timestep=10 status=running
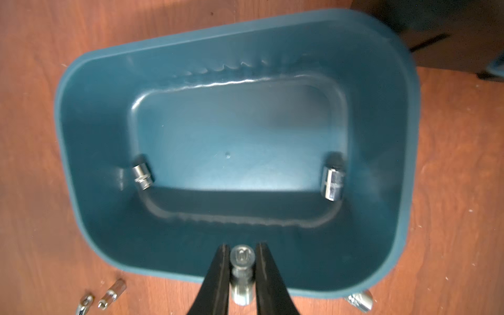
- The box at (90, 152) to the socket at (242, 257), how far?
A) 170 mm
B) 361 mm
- A)
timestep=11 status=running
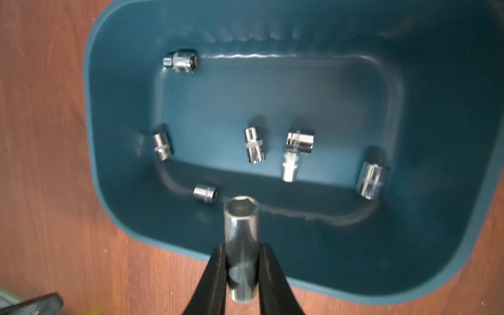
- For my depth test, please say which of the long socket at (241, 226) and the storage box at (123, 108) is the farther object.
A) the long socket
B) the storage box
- B)
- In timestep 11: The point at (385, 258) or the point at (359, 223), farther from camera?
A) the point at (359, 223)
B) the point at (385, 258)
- A)
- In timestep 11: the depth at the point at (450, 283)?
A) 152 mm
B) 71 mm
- A)
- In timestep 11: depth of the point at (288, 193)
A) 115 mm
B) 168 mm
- B)
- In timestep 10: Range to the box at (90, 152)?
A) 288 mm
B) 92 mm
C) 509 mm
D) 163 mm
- D)
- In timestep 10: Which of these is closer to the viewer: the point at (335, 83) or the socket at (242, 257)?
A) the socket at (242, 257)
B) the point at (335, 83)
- A)
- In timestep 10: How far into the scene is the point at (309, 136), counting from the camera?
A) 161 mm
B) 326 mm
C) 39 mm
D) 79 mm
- A)
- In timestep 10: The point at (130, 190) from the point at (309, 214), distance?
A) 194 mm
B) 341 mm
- A)
